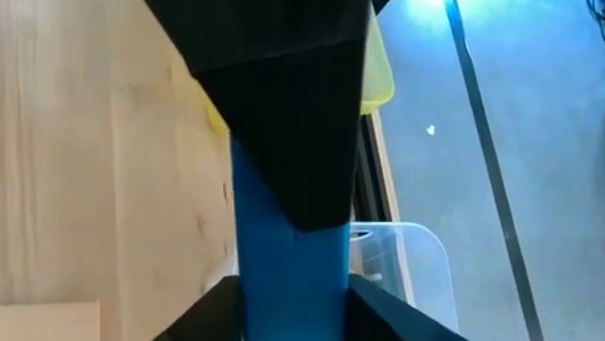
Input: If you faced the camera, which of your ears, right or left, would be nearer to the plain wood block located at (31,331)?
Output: right
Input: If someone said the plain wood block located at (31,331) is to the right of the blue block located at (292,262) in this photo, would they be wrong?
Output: yes
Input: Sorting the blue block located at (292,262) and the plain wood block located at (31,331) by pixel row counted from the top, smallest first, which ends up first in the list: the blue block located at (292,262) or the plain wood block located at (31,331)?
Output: the blue block
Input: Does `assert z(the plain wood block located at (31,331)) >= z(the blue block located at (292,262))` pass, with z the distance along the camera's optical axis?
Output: yes
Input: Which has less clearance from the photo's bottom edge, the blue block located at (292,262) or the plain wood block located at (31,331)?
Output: the plain wood block
